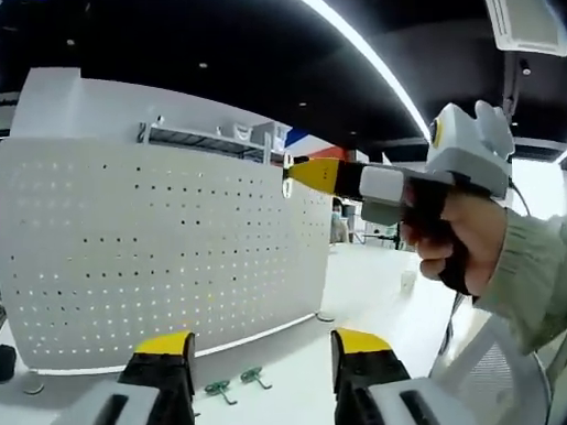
Question: depth of the surface at column 314, row 323
[centimeters] Format: JSON
Answer: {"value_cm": 55.2}

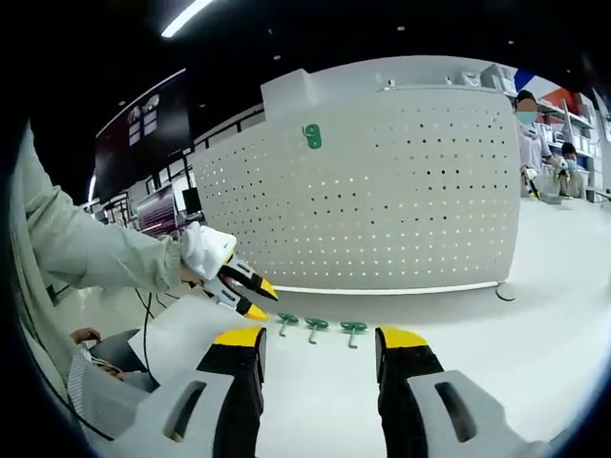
Question: depth of the surface at column 299, row 240
[centimeters] Format: JSON
Answer: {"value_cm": 40.3}

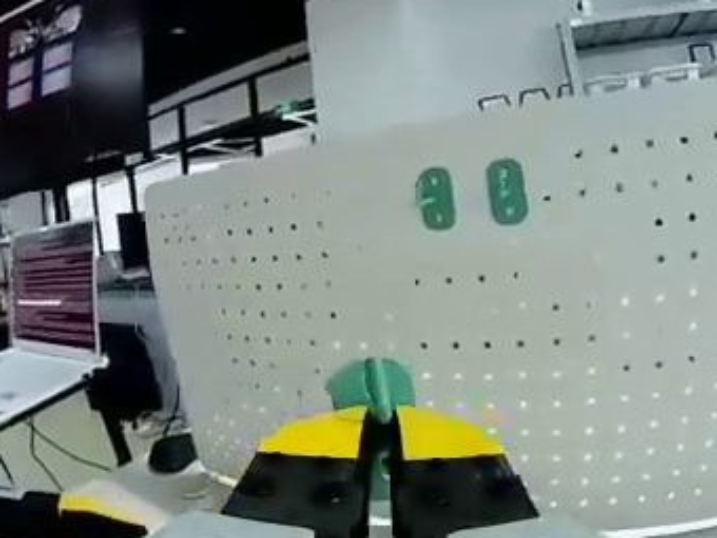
Question: depth of the surface at column 20, row 133
[centimeters] Format: JSON
Answer: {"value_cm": 57.3}

